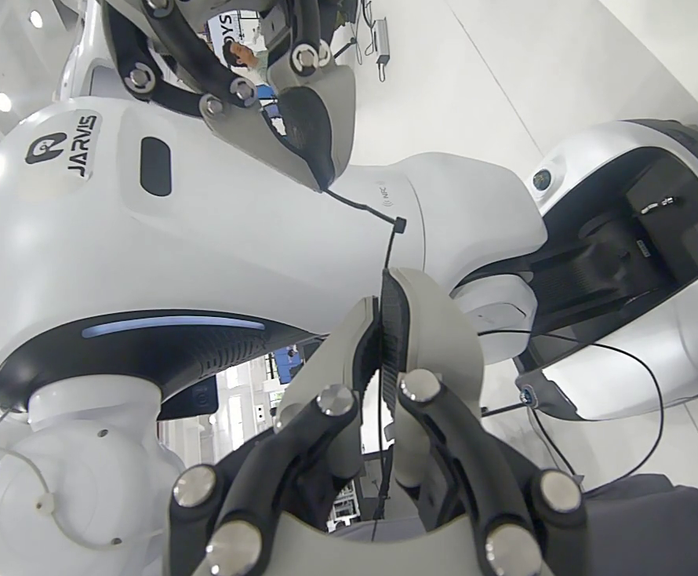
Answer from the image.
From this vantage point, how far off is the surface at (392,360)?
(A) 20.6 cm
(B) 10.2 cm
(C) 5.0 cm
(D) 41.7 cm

B

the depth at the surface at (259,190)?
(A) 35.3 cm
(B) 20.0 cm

A

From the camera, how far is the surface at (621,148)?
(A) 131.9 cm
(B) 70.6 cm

B

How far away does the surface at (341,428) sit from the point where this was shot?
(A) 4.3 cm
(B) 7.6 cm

B

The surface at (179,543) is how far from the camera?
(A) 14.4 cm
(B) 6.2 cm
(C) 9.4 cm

B

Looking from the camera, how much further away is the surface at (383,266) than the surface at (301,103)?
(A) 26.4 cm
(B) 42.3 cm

A

